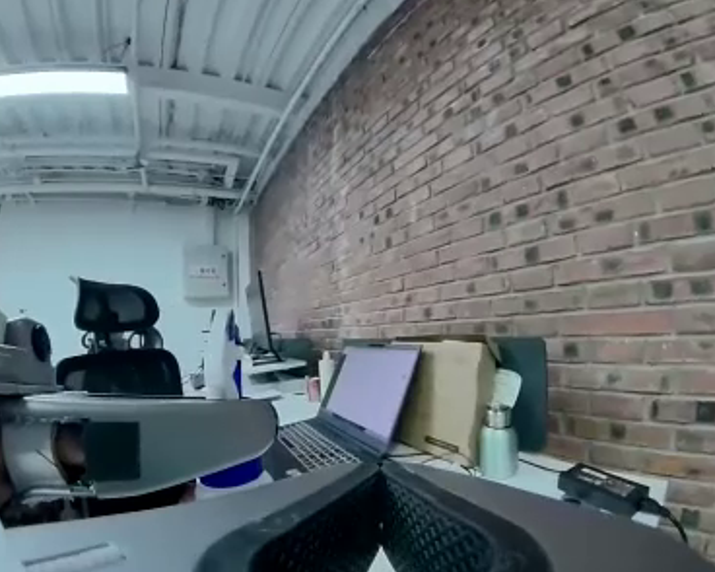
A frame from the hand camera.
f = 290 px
Prompt: Could you check which is nearer to the camera, point 253,78 or point 527,222?
Response: point 527,222

Prompt: distance camera point 206,176
Report lengths in m.
Response: 2.73 metres

Prompt: Report the depth value at point 302,234. Report lengths in m.
Response: 1.81 metres

